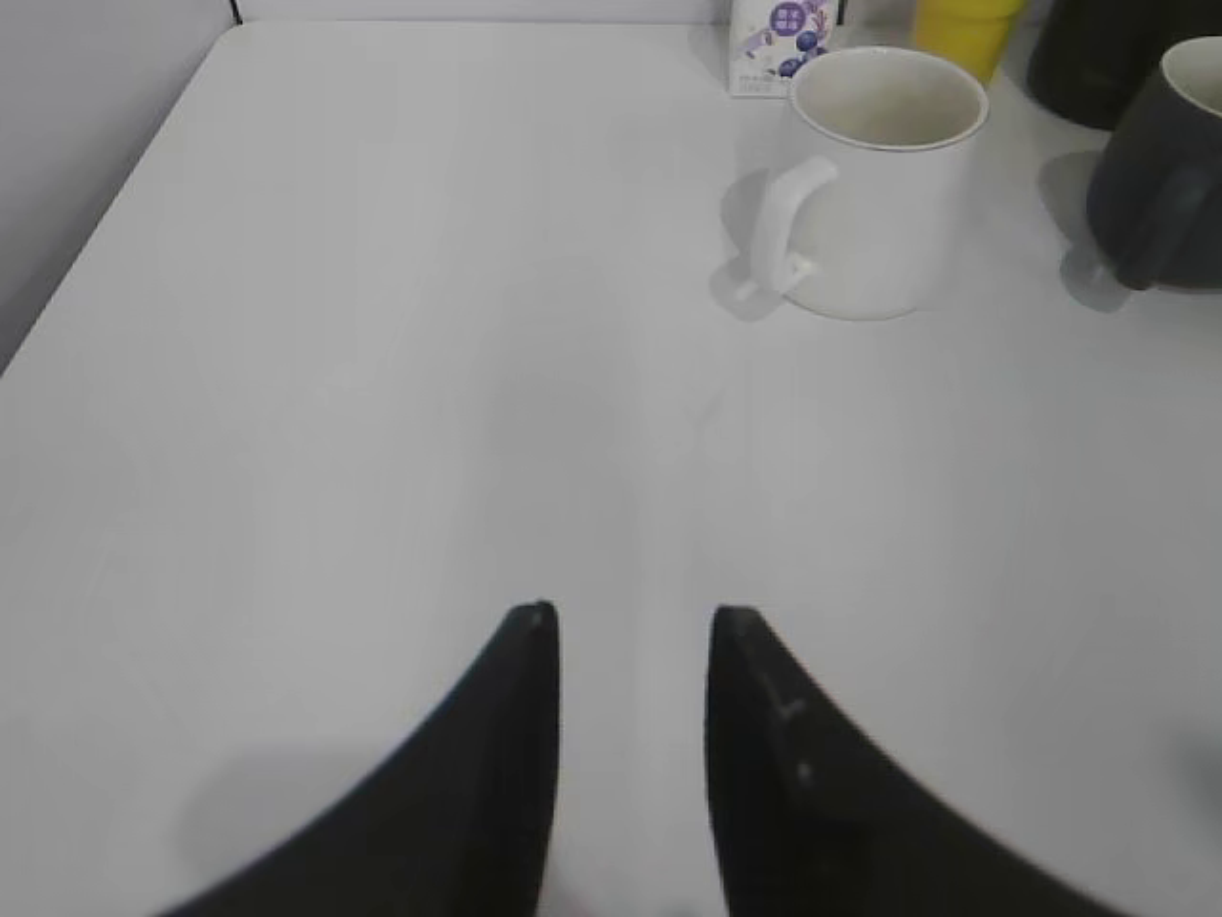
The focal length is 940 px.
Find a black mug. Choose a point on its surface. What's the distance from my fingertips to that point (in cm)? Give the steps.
Where the fingertips would meet: at (632, 703), depth: about 12.0 cm
Black mug: at (1156, 186), depth: about 39.9 cm
Forward = object depth - fingertip depth = 39.9 - 12.0 = 27.9 cm
Right of the fingertips: about 22.7 cm
Down from the fingertips: about -13.6 cm
Straight-line distance = sqrt(forward^2 + right^2 + down^2) = sqrt(27.9^2 + 22.7^2 + (-13.6)^2) = 38.5 cm
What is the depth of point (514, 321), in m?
0.420
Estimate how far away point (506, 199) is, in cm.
48.2
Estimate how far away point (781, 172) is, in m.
0.408
